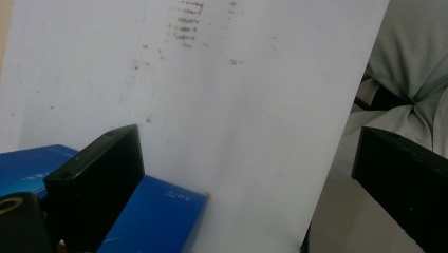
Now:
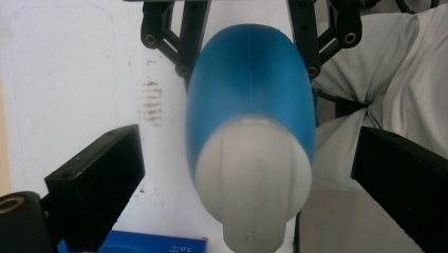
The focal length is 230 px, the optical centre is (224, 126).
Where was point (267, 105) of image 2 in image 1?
moved
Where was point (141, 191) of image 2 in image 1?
[147, 120]
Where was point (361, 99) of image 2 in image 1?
[412, 93]
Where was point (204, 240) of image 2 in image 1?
[206, 196]
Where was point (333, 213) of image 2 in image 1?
[328, 227]
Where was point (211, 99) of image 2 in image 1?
moved
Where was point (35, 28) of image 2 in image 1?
out of view
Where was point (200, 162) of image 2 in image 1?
moved
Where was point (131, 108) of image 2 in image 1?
[162, 19]
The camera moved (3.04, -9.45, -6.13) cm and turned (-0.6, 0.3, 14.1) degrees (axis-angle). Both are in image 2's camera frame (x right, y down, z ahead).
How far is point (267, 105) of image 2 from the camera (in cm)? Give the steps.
Match in image 1: it moved, so can't triangulate
Estimated depth ≈ 6.1 cm
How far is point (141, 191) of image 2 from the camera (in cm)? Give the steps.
Match in image 1: (147, 120)
Lens distortion: small
Without the rotation = (147, 120) rotated by (0.6, -0.3, -14.1) degrees = (146, 137)
Disparity in y = 137 − 191 = -54 px
Pixels from centre = 137 − 126 = 11 px
Depth = (focal length × move down − pixels from centre × move ahead) / disparity = (230 × (-9.45) − 11 × (-6.13)) / (-54) = (-2173.5 − (-67.43)) / (-54) = -2106.07 / (-54) = 39.0 cm
